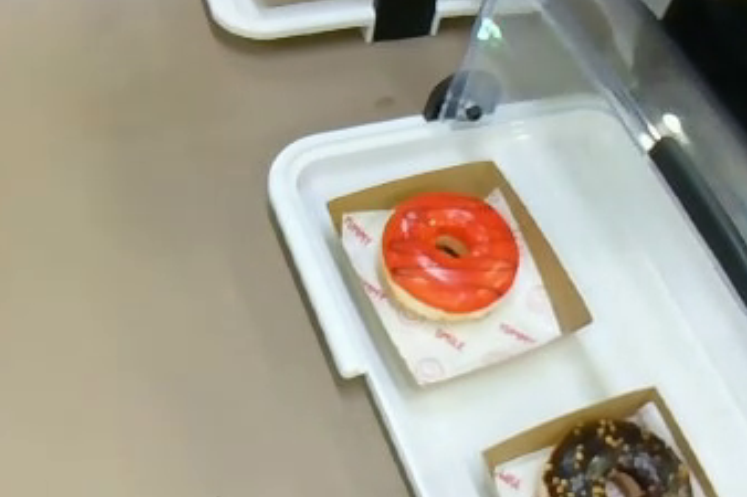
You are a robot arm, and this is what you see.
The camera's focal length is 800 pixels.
A box must be placed so both the red donut at pixel <447, 246> and the chocolate donut at pixel <615, 491> are to its left in the image. Which one should it sit just beside, the red donut at pixel <447, 246> or the chocolate donut at pixel <615, 491>?
A) the red donut
B) the chocolate donut
B
If you numbered the red donut at pixel <447, 246> and the chocolate donut at pixel <615, 491> from left to right, which would get number 1: the chocolate donut at pixel <615, 491> or the red donut at pixel <447, 246>?
A) the chocolate donut
B) the red donut
B
